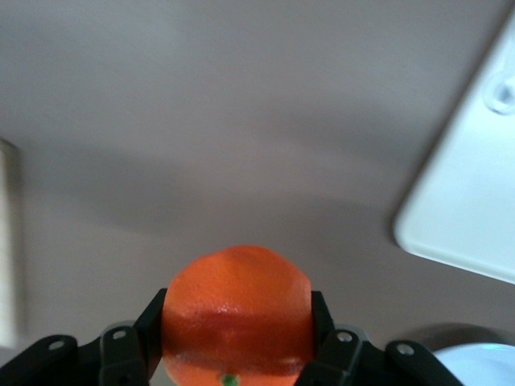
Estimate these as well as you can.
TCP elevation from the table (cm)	15.6
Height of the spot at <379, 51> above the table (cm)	0.0
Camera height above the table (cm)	28.5
